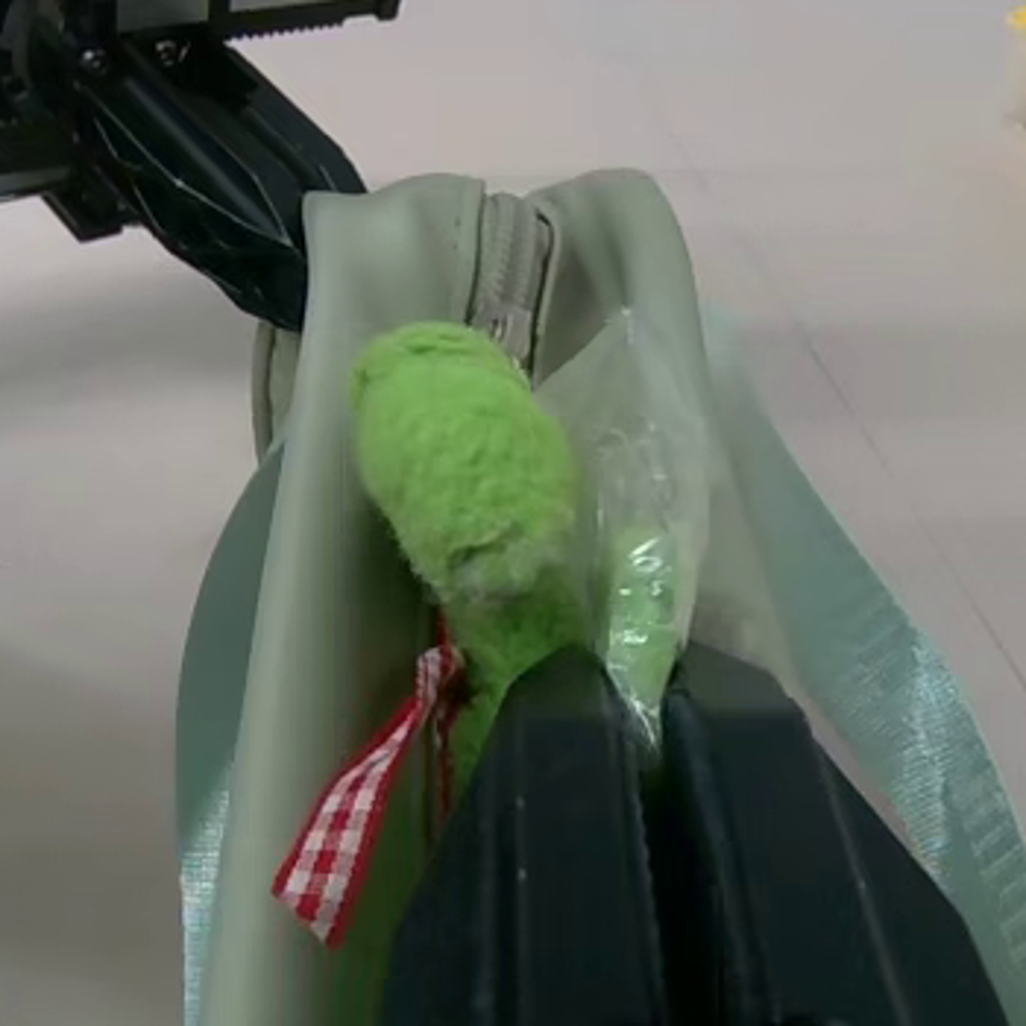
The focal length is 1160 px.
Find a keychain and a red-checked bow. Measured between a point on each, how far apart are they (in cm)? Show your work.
Keychain: pixel (473, 485), depth ≈ 9.7 cm
Red-checked bow: pixel (350, 801), depth ≈ 9.0 cm
Difference across the image ≈ 2.7 cm
Depth difference = 9.7 − 9.0 = 0.7 cm
Straight-line distance = √(difference across the image² + depth difference²) = √(2.7² + 0.7²) = 2.8 cm
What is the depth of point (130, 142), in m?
0.185
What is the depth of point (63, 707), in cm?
29.2
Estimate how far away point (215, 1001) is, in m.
0.086
